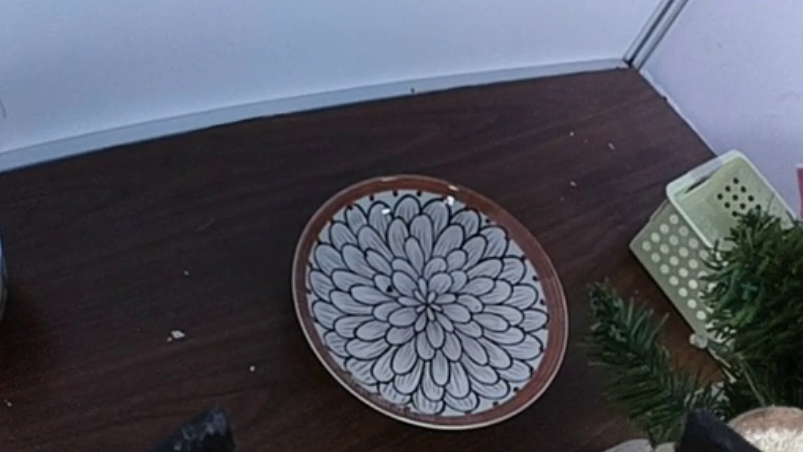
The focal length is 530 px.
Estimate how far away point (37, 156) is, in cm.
34.4
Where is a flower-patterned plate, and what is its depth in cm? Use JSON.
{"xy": [430, 298], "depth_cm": 38.8}
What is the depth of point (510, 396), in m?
0.340
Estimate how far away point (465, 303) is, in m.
0.398
